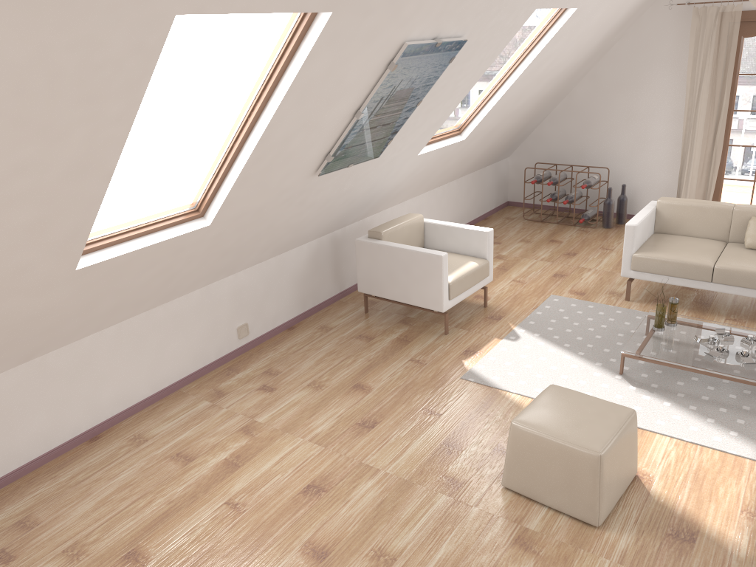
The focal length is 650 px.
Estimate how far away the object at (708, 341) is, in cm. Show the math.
Edges: (694, 340), (719, 340)
True size ≈ 15.4 cm
Size in pixels = 719 − 694 = 25 px
Distance from the camera = focal length × true size ÷ size in pixels = 650 × 15.4 ÷ 25 = 400.4 cm
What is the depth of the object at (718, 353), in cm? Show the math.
Edges: (707, 351), (728, 355)
True size ≈ 13.1 cm
Size in pixels = √((728 − 707)² + (355 − 351)²) = 21 px
Distance from the camera = focal length × true size ÷ size in pixels = 650 × 13.1 ÷ 21 = 405.5 cm
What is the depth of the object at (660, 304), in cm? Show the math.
Edges: (661, 283), (661, 330)
True size ≈ 30.1 cm
Size in pixels = 330 − 283 = 47 px
Distance from the camera = focal length × true size ÷ size in pixels = 650 × 30.1 ÷ 47 = 416.3 cm
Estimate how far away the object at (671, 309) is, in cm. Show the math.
Edges: (673, 297), (670, 326)
True size ≈ 19.2 cm
Size in pixels = √((673 − 670)² + (326 − 297)²) = 29 px
Distance from the camera = focal length × true size ÷ size in pixels = 650 × 19.2 ÷ 29 = 430.3 cm
